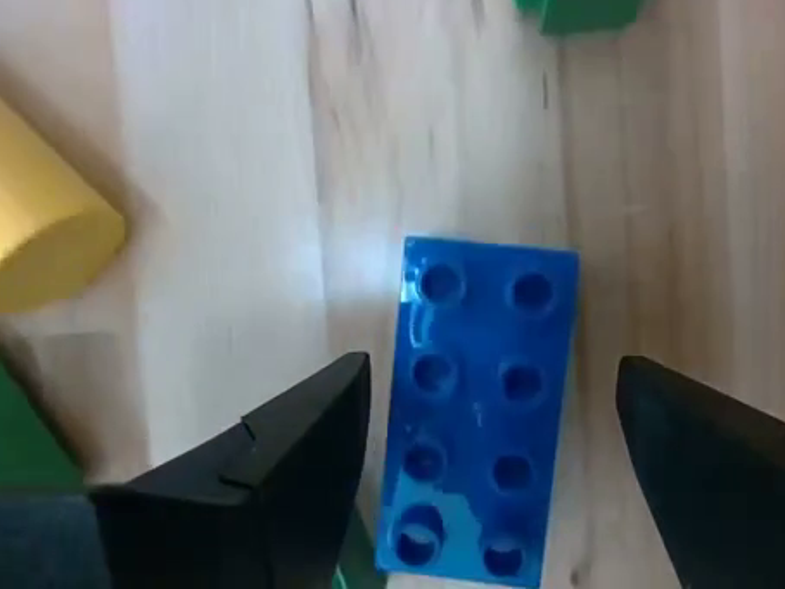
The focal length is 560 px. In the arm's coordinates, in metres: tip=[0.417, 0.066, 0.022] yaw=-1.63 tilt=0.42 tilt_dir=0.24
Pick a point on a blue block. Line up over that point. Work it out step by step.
Blue block: at (478, 406)
Where the gripper would land: (498, 380)
Error right in the image ≈ -0.004 m
Error up in the image ≈ -0.004 m
Image right, in the arm's axes = (cos(yaw), sin(yaw)) = (cos(-1.63), sin(-1.63)) = (-0.059, -0.998)
Image up, in the arm's axes = (-sin(yaw), cos(yaw)) = (0.998, -0.059)
Move = error right × image right + error up × image up = -0.004 × (-0.059, -0.998) + (-0.004) × (0.998, -0.059) = (-0.004, 0.004) m
New position = tip + move = (0.417, 0.066) + (-0.004, 0.004) = (0.413, 0.070) m
Length of the move = √((-0.004)² + 0.004²) = 0.006 m
Lined up already (within 0.02 m)? 0.006 < 0.02, so yes
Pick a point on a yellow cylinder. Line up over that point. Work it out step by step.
Yellow cylinder: at (2, 227)
Where the gripper would land: (498, 380)
Error right in the image ≈ -0.087 m
Error up in the image ≈ 0.029 m
Image right, in the arm's axes = (cos(yaw), sin(yaw)) = (cos(-1.63), sin(-1.63)) = (-0.059, -0.998)
Image up, in the arm's axes = (-sin(yaw), cos(yaw)) = (0.998, -0.059)
Move = error right × image right + error up × image up = -0.087 × (-0.059, -0.998) + 0.029 × (0.998, -0.059) = (0.034, 0.085) m
New position = tip + move = (0.417, 0.066) + (0.034, 0.085) = (0.451, 0.151) m
Length of the move = √(0.034² + 0.085²) = 0.092 m
Lined up already (within 0.02 m)? 0.092 ≥ 0.02, so no
